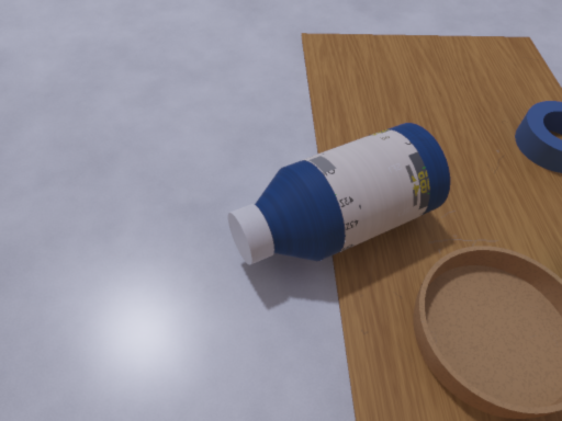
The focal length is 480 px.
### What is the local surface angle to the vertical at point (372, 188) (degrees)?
Approximately 56 deg.

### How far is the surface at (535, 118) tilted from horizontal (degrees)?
Approximately 0 deg.

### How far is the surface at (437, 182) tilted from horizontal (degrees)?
Approximately 57 deg.

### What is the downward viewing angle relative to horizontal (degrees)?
Approximately 53 deg.

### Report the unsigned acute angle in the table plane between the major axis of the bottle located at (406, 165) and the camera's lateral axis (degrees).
Approximately 28 deg.

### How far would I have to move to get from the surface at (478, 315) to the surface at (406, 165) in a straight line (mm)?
Approximately 92 mm.

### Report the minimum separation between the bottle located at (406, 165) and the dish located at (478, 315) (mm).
Approximately 27 mm.

